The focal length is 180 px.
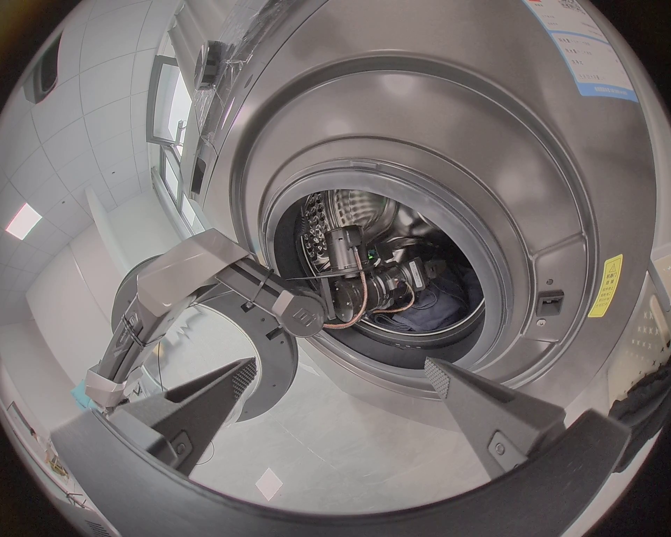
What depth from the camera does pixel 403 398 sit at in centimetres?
31.2

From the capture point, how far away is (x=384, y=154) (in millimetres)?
107

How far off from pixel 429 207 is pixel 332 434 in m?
0.678

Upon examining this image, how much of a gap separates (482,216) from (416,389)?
11.81 inches

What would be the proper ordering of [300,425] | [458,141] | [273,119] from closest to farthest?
[458,141] → [273,119] → [300,425]

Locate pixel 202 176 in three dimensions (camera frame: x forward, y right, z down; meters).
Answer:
(0.243, -0.225, -0.154)

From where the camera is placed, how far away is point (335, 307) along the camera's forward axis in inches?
9.48

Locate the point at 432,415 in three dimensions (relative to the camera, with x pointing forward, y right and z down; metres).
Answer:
(0.300, 0.211, 0.325)

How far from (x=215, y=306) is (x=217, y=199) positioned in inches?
7.44

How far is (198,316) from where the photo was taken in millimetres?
273

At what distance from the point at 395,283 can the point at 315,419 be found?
607 millimetres

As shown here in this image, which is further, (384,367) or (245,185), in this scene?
(384,367)

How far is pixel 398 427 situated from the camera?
1.306 ft

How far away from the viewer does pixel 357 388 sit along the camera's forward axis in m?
0.438

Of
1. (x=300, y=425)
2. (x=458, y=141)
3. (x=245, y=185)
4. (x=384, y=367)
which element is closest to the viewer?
(x=458, y=141)

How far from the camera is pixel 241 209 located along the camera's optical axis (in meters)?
0.242

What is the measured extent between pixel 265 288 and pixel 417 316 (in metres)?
0.305

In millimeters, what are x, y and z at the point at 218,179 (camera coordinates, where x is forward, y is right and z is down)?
(216, -169, -127)

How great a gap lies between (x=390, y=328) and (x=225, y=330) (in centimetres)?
31.8

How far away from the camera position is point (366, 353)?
312 millimetres

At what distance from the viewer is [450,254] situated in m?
0.369

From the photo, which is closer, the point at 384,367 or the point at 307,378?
the point at 384,367

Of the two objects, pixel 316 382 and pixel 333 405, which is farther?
pixel 316 382
